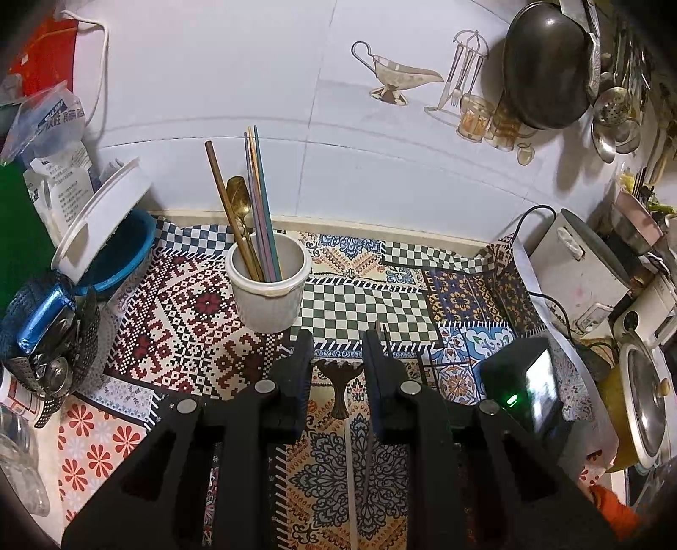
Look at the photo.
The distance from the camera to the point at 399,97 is 29.2cm.
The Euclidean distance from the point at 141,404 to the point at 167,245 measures 25.9cm.
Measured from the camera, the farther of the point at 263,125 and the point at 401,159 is the point at 401,159.
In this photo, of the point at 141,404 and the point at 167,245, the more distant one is the point at 167,245.
